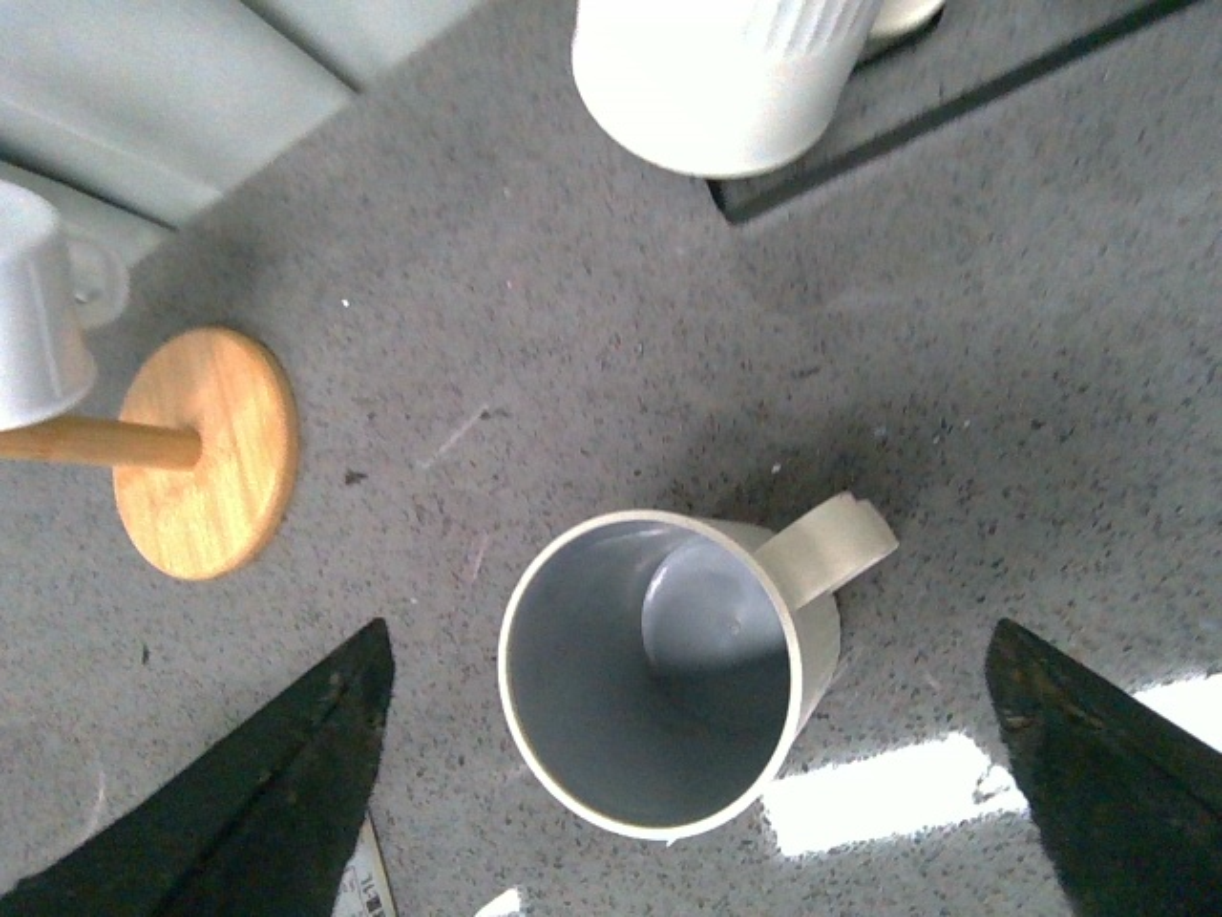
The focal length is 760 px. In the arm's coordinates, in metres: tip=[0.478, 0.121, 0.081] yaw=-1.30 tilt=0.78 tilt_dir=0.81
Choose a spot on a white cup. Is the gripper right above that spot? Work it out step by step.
White cup: at (48, 371)
Going straight down, the gripper lands at: (820, 603)
Offset right in the image ≈ -0.272 m
Offset up in the image ≈ 0.075 m
Image right, in the arm's axes = (cos(yaw), sin(yaw)) = (cos(-1.30), sin(-1.30)) = (0.267, -0.964)
Image up, in the arm's axes = (-sin(yaw), cos(yaw)) = (0.964, 0.267)
Move = offset right · image right + offset up · image up = -0.272 · (0.267, -0.964) + 0.075 · (0.964, 0.267) = (0.000, 0.282) m
Target = tip + move = (0.478, 0.121) + (0.000, 0.282) = (0.478, 0.403) m
Length of the move = √(0.000² + 0.282²) = 0.282 m
Lined up (within 0.02 m)? 0.282 ≥ 0.02, so no
